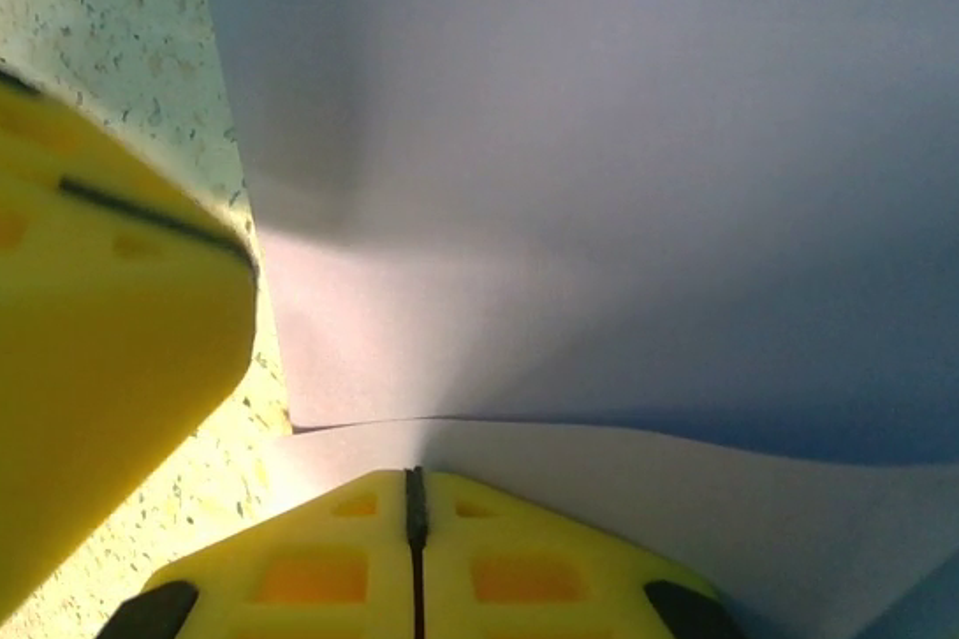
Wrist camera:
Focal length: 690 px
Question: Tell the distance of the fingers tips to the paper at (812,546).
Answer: 47 mm

